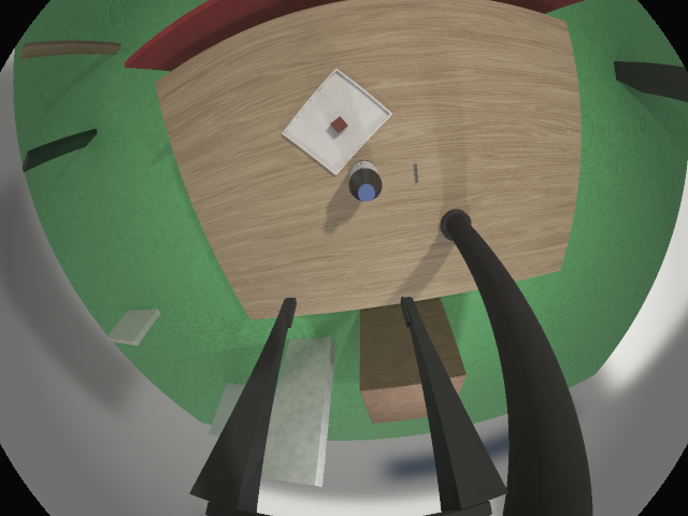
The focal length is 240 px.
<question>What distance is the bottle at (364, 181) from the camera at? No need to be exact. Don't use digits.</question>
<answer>Four hundred twenty-nine millimetres.</answer>
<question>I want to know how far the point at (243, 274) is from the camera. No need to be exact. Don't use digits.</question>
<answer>Seven hundred fifty-five millimetres.</answer>
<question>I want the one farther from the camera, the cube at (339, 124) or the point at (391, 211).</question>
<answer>The point at (391, 211).</answer>
